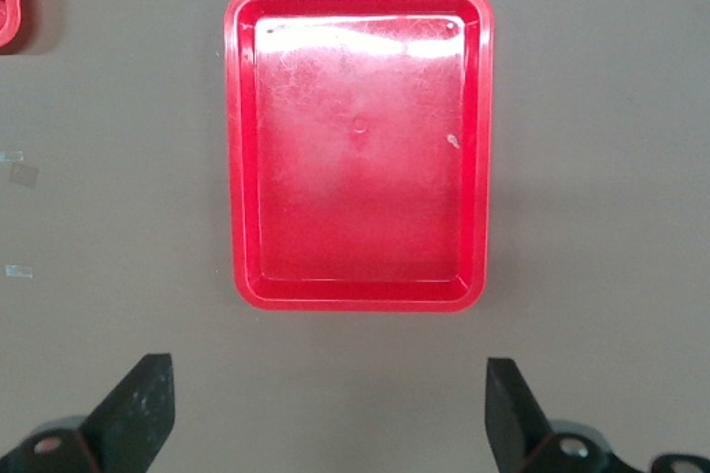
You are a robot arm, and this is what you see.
(1) distance gripper fingertips→the plain red tray at (359, 85)? Tell me briefly.
Solution: I'd put it at 42.0 centimetres.
